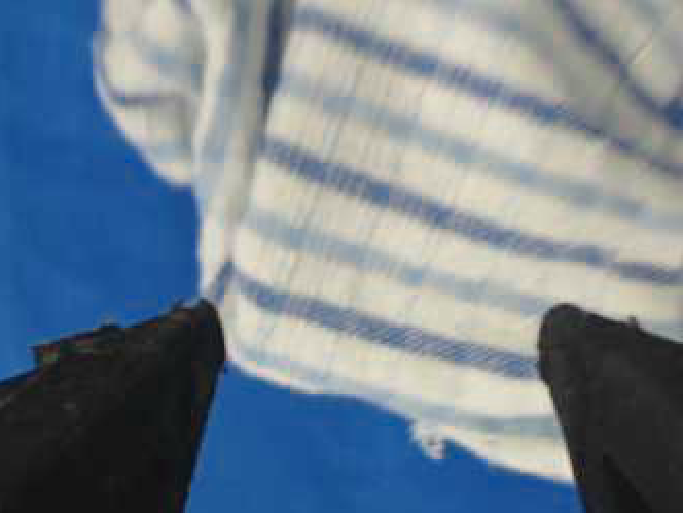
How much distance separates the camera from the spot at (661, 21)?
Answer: 299 mm
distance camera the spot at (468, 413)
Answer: 292 mm
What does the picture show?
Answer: A white cloth with blue stripes lies on a blue surface, with two dark gripper fingers reaching in from the bottom corners.
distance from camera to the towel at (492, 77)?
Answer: 285 mm
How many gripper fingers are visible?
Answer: Two.
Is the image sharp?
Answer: No, it's somewhat blurry.
